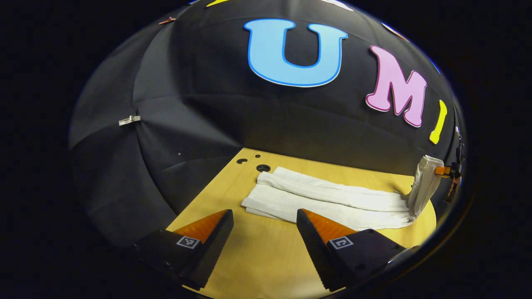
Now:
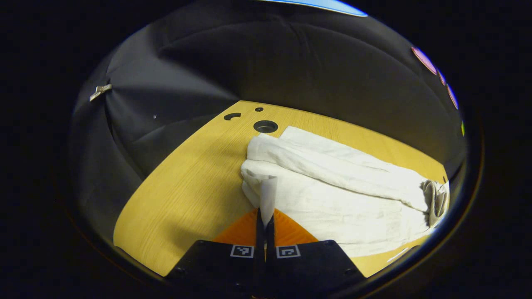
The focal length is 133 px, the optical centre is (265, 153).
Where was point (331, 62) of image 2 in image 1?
[301, 128]
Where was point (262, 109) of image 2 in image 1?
[259, 155]
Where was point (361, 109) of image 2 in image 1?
[321, 152]
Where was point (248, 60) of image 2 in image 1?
[253, 126]
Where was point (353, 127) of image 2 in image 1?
[318, 163]
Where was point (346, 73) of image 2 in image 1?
[310, 133]
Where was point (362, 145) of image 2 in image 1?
[323, 174]
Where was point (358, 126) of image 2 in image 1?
[322, 162]
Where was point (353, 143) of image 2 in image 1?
[317, 174]
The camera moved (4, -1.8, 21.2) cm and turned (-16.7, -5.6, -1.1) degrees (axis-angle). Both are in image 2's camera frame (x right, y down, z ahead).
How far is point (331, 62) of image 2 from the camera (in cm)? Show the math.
In image 1: (301, 128)
Lens distortion: too large to triangulate
Depth by eye ~ 17.9 cm
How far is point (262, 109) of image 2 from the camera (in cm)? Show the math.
In image 1: (259, 155)
Lens distortion: too large to triangulate
Depth by eye ~ 34.1 cm
